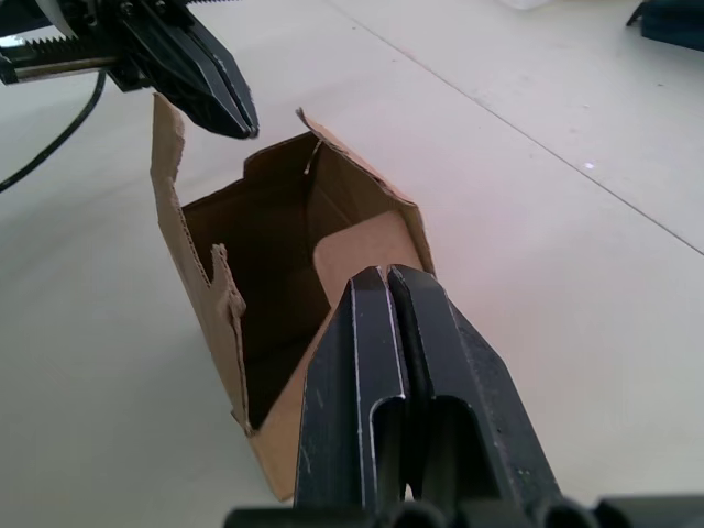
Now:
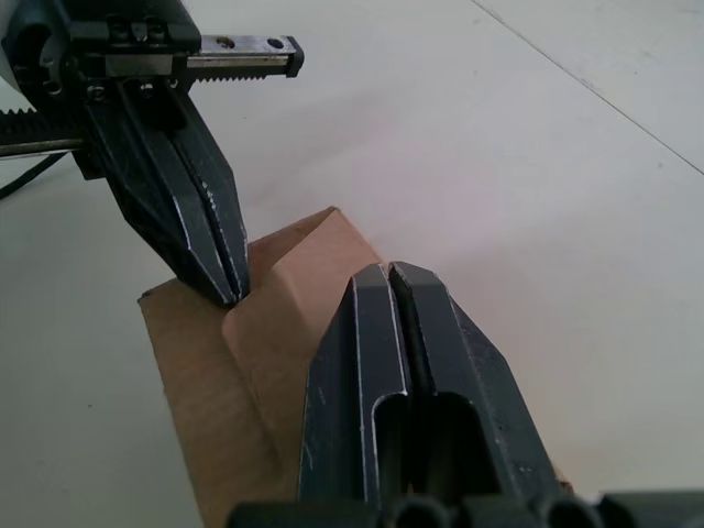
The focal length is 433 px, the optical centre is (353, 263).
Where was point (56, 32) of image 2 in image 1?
out of view
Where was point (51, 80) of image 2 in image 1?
moved
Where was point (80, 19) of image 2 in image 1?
out of view
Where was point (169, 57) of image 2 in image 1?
out of view
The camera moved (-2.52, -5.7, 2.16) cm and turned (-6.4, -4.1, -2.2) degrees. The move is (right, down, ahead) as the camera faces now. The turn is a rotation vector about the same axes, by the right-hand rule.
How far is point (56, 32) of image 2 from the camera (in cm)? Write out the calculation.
In image 1: out of view, so can't triangulate
Estimated depth ≈ 11.6 cm
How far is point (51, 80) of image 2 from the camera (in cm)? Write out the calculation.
In image 1: it moved, so can't triangulate
Estimated depth ≈ 13.0 cm
